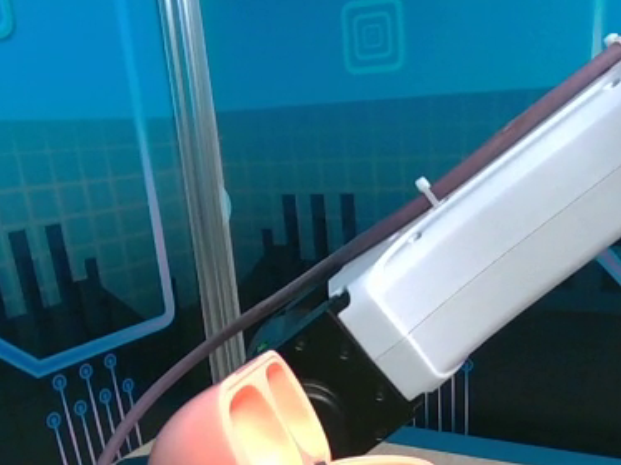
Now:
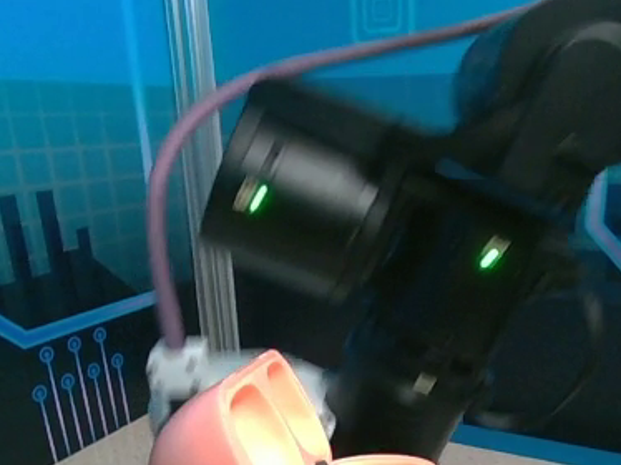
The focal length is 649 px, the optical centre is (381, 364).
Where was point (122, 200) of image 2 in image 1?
[127, 229]
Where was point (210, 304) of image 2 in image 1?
[216, 326]
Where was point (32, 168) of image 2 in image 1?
[41, 203]
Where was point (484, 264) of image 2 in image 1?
moved
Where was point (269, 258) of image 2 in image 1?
moved
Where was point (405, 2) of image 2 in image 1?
[395, 28]
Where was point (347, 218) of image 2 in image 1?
moved
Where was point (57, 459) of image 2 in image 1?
out of view
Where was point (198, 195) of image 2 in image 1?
[201, 220]
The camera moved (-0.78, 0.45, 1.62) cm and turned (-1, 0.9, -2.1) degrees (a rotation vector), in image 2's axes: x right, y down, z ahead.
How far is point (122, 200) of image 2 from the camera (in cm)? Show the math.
Match in image 1: (127, 229)
Lens distortion: small
With the camera's turn undone = (127, 229) rotated by (1, -0.9, 2.1) degrees = (120, 207)
Parallax in y = 207 - 200 = 7 px, too small to triangulate
Estimated depth ≈ 76.0 cm
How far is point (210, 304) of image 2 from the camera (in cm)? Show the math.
Match in image 1: (216, 326)
Lens distortion: small
With the camera's turn undone = (216, 326) rotated by (1, -0.9, 2.1) degrees = (207, 308)
Parallax in y = 308 - 304 = 4 px, too small to triangulate
Estimated depth ≈ 90.6 cm
